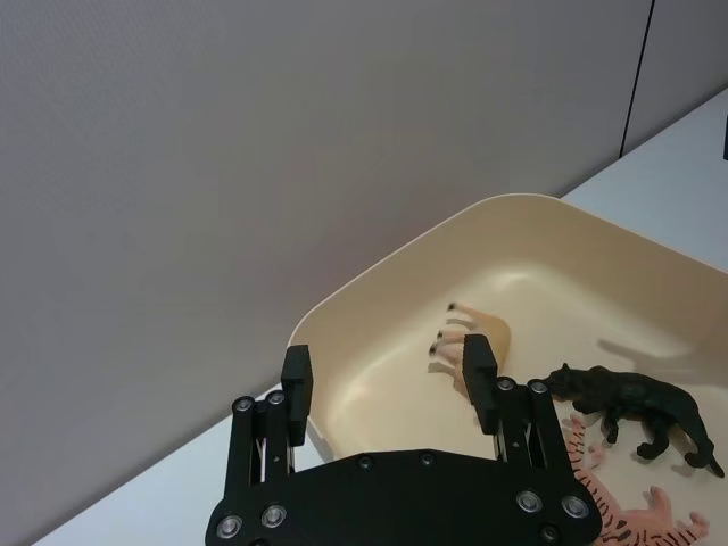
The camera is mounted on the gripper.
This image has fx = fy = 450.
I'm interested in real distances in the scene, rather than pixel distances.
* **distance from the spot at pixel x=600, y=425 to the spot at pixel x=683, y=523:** 0.063 metres.
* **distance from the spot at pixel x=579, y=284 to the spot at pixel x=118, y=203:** 0.336 metres.
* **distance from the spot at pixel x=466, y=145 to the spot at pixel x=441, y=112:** 0.044 metres.
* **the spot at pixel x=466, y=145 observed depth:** 0.360 metres.
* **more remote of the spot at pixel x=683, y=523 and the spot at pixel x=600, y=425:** The spot at pixel x=600, y=425.
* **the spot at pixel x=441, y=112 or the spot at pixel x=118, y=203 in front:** The spot at pixel x=118, y=203.
